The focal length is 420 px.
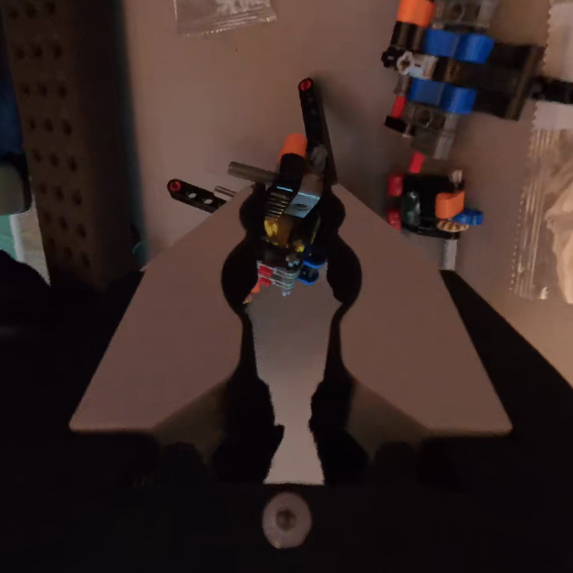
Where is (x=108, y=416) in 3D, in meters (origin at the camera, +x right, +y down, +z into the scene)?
(-0.027, 0.019, 0.068)

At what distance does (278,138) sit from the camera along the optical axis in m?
0.202

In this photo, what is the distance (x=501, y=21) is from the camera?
0.451 ft

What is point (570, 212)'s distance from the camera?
0.501 ft

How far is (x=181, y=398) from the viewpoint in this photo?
0.070 m

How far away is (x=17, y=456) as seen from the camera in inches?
2.50

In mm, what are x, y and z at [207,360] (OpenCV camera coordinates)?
(-14, 12, 76)

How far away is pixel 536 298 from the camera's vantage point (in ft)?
0.561

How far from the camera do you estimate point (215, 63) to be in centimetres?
20.3

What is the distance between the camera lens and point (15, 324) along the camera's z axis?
0.269m

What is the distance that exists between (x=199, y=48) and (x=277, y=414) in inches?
8.48

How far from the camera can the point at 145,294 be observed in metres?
0.089

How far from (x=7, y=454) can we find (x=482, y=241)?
16.8 centimetres

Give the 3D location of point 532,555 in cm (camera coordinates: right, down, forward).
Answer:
(2.7, 2.9, 5.1)
